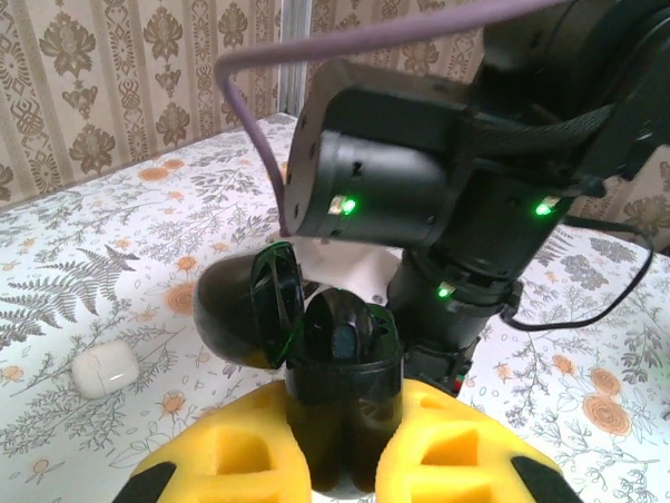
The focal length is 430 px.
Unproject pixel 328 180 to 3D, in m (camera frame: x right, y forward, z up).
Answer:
(-0.002, 0.154, 0.025)

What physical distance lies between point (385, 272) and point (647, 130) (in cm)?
16.4

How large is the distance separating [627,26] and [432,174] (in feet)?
0.246

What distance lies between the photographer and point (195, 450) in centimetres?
6.4

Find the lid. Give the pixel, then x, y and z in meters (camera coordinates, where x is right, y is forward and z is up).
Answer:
(253, 306), at (-0.013, 0.067, -0.008)

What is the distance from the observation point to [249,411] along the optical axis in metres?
0.075

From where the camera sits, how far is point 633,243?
0.668 meters

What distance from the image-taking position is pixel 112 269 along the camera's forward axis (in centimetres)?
45.2

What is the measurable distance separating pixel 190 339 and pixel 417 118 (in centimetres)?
31.3

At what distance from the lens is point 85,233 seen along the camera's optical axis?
49.3 centimetres

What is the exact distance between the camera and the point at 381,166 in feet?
0.523

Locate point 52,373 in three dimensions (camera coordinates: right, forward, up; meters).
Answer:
(-0.228, 0.347, -0.099)

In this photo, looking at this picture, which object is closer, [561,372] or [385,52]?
[561,372]

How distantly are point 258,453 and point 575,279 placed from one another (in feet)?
1.847

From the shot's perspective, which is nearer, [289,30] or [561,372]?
[561,372]

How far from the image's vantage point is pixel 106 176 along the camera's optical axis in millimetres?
597

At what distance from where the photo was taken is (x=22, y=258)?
1.473 feet

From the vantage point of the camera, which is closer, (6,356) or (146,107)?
(6,356)
